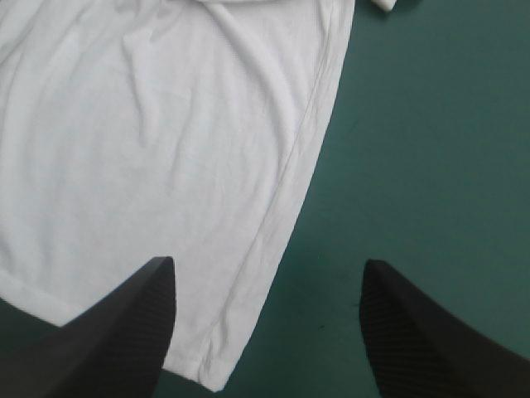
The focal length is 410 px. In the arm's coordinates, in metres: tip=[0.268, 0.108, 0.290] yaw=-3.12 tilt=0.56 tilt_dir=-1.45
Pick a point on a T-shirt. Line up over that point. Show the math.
T-shirt: pixel (164, 122)
Where the gripper would land: (279, 269)
Gap right in the image: about -0.098 m
Gap up in the image: about 0.120 m
Image right, in the arm's axes = (cos(yaw), sin(yaw)) = (cos(-3.12), sin(-3.12)) = (-1.000, -0.022)
Image up, in the arm's axes = (-sin(yaw), cos(yaw)) = (0.022, -1.000)
Move = gap right * image right + gap up * image up = -0.098 * (-1.000, -0.022) + 0.120 * (0.022, -1.000) = (0.101, -0.118) m
Target = tip + move = (0.268, 0.108) + (0.101, -0.118) = (0.369, -0.010) m
Distance to move = sqrt(0.101^2 + (-0.118)^2) = 0.155 m
Lined up before moving (within 0.02 m)? 0.155 >= 0.02, so no
